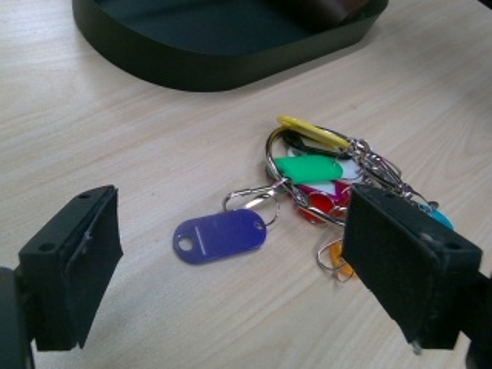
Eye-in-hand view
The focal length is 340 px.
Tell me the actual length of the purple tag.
4.7 cm
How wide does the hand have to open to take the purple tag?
2.1 cm
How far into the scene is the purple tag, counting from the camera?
15.8 cm
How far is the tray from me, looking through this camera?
24.0 cm
